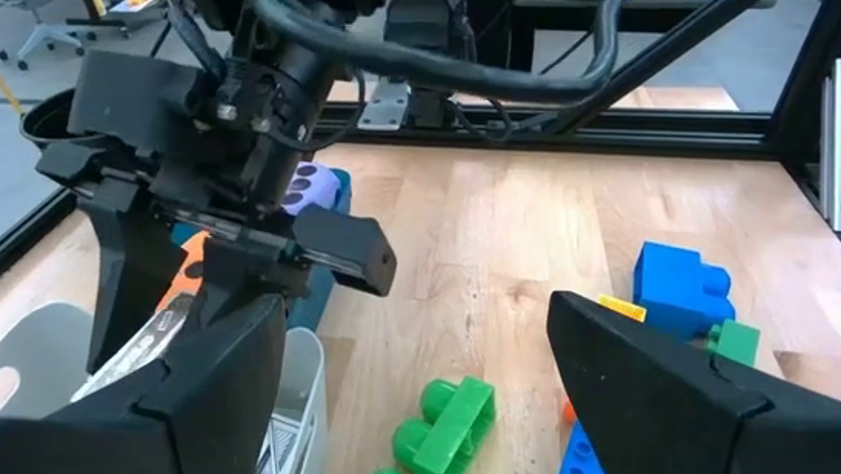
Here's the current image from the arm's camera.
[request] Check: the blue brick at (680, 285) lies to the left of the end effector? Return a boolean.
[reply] false
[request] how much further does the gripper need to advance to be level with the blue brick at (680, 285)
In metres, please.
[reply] 0.215 metres ahead.
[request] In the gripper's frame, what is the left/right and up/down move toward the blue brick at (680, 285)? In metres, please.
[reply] You'd move 0.207 metres to the right and 0.104 metres down.
